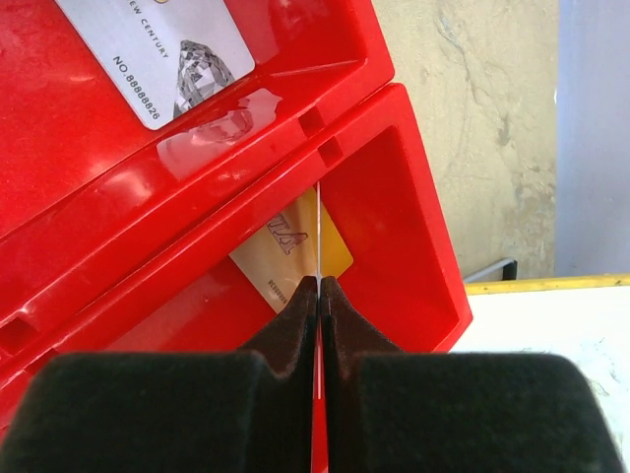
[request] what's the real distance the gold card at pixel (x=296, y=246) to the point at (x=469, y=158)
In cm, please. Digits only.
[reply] 15.0
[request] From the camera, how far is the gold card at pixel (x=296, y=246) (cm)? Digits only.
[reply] 19.7
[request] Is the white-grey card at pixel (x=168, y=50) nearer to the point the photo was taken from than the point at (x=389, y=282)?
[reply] Yep
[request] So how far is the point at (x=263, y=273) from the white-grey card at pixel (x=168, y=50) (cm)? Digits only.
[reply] 10.4
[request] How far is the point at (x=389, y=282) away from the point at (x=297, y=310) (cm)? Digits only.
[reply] 10.5
